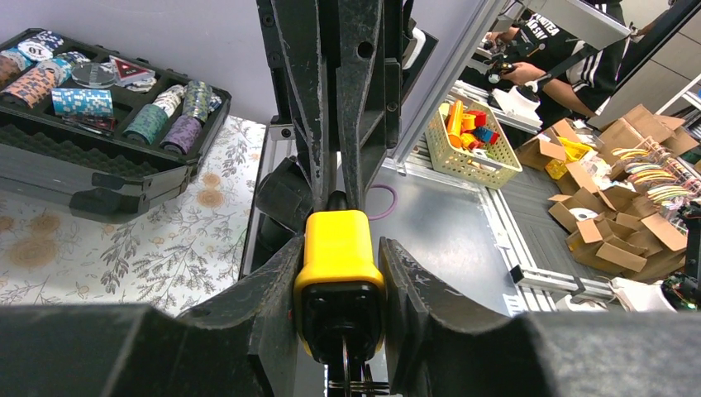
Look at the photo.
What is the depth value of point (567, 229)? Round it.
about 98 in
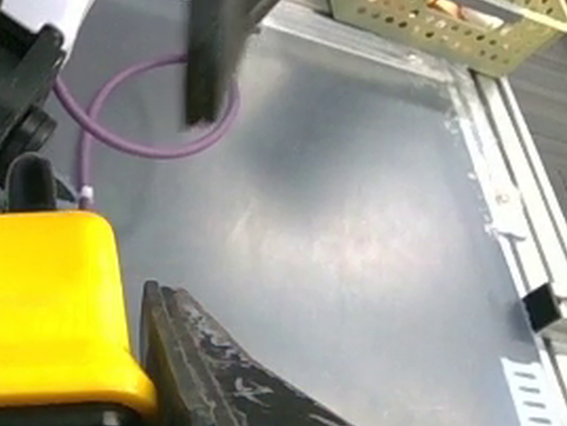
What is the depth value of point (106, 327)? Round it.
about 4 in
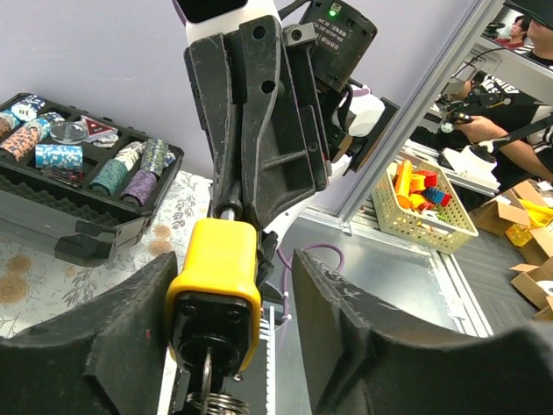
What is the depth value of point (138, 343)? Round it.
about 3 in
